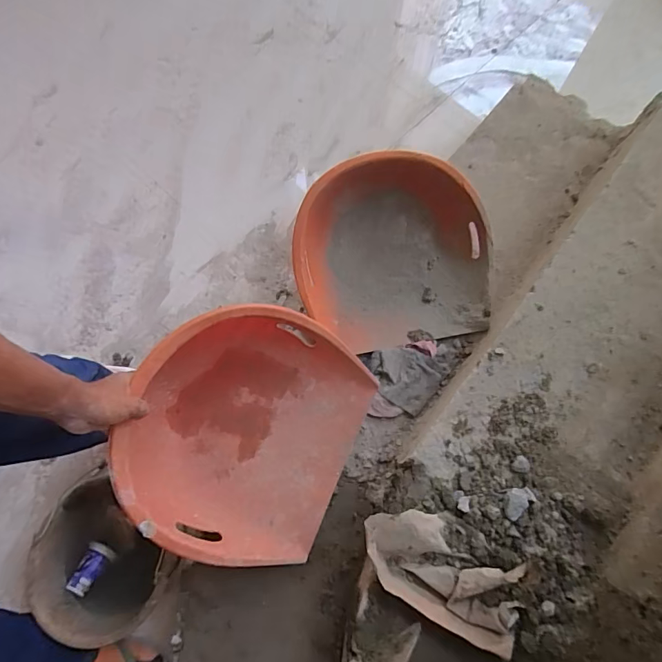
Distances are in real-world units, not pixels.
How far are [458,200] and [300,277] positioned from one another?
1.299ft

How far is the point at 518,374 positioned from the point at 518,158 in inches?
25.45

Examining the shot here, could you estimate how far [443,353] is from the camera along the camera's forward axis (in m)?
0.97

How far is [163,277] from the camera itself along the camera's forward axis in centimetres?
123.7

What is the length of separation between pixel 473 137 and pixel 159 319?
3.205ft

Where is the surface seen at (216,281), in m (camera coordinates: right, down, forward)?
(-0.316, -0.135, 1.215)

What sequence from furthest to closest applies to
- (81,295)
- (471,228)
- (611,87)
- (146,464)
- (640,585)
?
(611,87) → (81,295) → (471,228) → (146,464) → (640,585)

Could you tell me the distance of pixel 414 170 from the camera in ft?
3.11

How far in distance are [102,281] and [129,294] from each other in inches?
3.41

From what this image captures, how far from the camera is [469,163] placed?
1.10 metres

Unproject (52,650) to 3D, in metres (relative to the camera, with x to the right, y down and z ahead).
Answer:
(-0.521, 0.598, 0.827)

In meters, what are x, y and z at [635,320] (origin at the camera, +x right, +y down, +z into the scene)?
(0.599, -0.020, 0.835)

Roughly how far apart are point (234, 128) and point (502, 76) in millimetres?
892

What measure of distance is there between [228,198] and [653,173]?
1.09 metres

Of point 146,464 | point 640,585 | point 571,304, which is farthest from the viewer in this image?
point 571,304

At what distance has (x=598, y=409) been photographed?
782 mm

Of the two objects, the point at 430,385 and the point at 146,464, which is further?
the point at 430,385

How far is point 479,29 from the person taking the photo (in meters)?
1.44

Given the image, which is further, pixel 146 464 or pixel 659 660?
pixel 146 464

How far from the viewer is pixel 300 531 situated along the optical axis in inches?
32.01

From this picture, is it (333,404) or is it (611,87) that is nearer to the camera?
(333,404)

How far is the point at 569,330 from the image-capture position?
0.83 m

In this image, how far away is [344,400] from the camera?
868mm
